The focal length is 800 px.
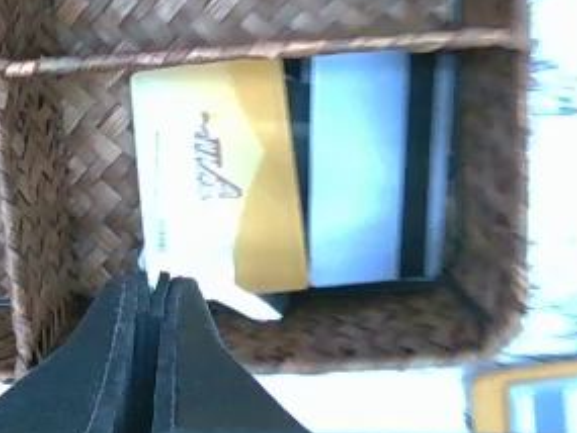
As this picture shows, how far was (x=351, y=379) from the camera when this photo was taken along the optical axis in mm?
327

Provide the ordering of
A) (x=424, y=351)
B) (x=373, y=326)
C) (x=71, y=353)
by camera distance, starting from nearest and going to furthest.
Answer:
(x=71, y=353)
(x=424, y=351)
(x=373, y=326)

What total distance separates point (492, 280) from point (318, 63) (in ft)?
0.310

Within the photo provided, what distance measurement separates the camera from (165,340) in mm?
105

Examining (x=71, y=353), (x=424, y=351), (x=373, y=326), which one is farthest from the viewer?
(x=373, y=326)

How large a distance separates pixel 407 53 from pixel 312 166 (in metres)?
0.052

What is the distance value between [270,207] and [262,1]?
0.077m

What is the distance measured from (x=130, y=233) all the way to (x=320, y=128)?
84mm

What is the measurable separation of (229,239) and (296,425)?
0.211 metres

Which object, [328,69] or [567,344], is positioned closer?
[328,69]

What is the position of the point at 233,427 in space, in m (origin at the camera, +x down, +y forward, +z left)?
(0.021, 0.078, 0.005)

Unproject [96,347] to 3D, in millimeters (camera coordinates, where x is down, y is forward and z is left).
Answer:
(17, 102, 25)

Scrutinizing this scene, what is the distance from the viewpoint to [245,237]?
288mm

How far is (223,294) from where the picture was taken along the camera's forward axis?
288 millimetres

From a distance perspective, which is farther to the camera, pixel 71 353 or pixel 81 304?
pixel 81 304

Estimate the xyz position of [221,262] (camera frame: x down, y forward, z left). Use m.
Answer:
(0.016, 0.289, 0.025)

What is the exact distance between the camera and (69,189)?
300 millimetres

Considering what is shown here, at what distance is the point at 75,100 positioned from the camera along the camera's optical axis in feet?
0.969

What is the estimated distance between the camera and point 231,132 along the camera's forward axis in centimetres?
28.5

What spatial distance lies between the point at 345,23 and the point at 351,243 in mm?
82

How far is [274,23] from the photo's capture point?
0.295 metres

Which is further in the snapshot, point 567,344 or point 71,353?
point 567,344

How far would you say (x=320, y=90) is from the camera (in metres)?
0.285
